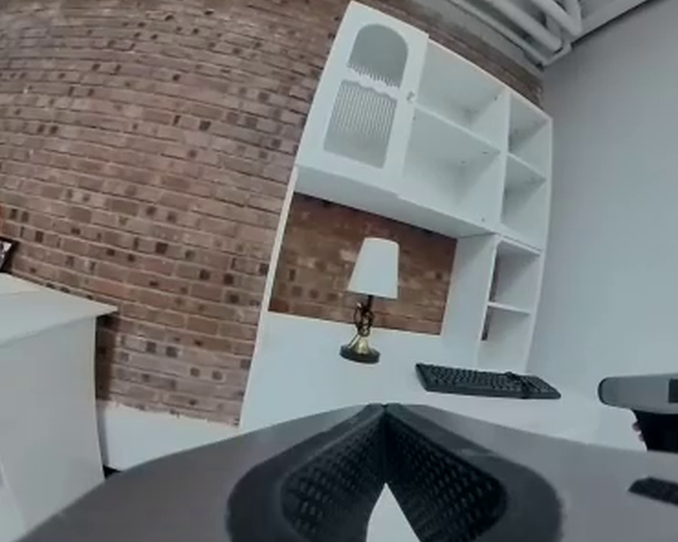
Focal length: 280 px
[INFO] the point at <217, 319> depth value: 97 centimeters
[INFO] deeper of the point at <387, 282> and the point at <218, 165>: the point at <218, 165>
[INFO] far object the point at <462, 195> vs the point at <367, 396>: the point at <462, 195>
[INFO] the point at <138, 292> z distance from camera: 91 centimeters
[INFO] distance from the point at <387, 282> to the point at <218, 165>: 74 centimeters
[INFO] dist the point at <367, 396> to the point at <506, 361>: 78 centimeters
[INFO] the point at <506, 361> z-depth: 100 centimeters
